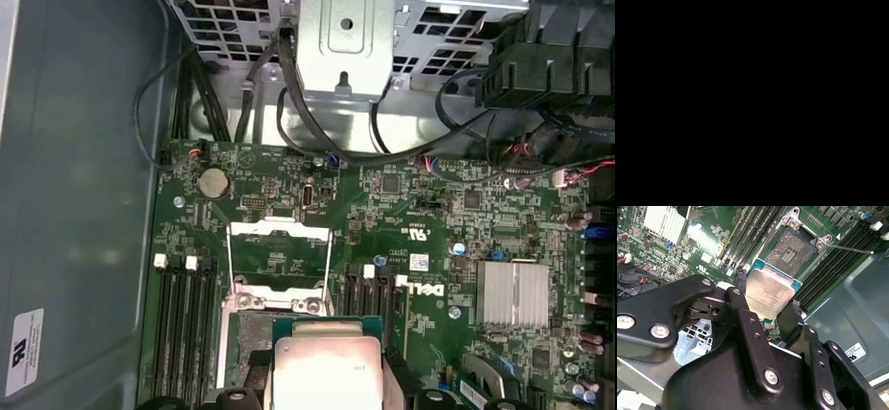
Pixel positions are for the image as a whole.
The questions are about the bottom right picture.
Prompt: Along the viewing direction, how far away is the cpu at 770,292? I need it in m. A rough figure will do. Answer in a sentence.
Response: The camera is separated from the cpu at 770,292 by 0.14 m.

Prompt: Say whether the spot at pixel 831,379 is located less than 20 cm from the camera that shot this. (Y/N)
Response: Y

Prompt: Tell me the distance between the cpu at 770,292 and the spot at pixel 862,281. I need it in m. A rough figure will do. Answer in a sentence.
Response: The spot at pixel 862,281 lies at a distance from the cpu at 770,292 of about 0.15 m.

